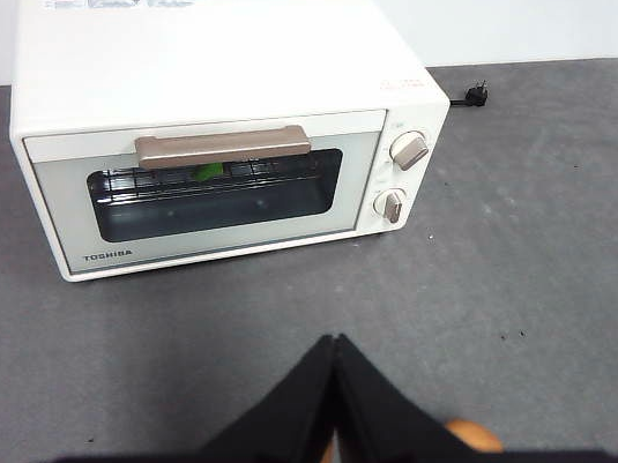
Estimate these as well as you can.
Where along the depth axis is the spot at column 561, row 446, counting from the camera? -> 48.2 cm
Give me the range from the camera to the spot at column 161, row 363. -> 49.8 cm
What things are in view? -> Toaster oven, plug, green item, orange objects, gripper
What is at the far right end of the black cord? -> A black power plug
Work out how far the spot at column 110, row 2 is from the camera's viewpoint. -> 52.0 cm
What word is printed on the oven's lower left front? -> TOSHIBA
Which object, the spot at column 377, row 460 or the oven @ column 209, row 55, has more distance to the camera? -> the oven @ column 209, row 55
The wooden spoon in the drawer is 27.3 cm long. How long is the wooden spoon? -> The wooden spoon is 27.3 cm long.
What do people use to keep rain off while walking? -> An umbrella
